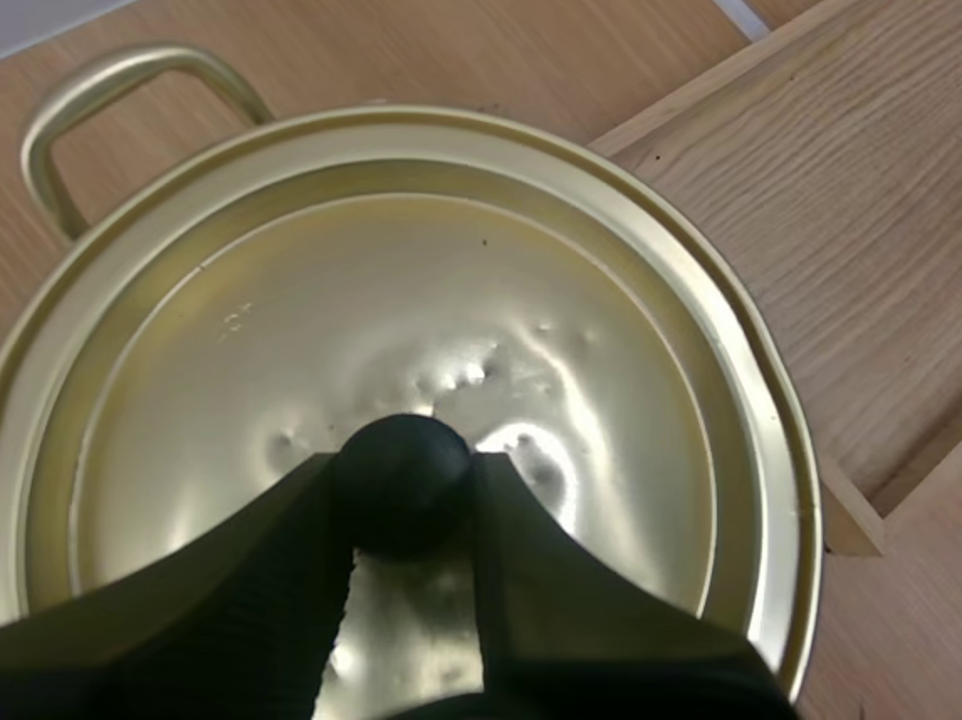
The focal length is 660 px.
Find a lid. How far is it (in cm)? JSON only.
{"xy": [336, 271], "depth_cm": 14.5}
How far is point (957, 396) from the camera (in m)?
0.234
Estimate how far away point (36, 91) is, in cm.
22.5
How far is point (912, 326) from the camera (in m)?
0.240
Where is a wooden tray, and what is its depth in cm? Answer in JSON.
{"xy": [835, 156], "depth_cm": 25.8}
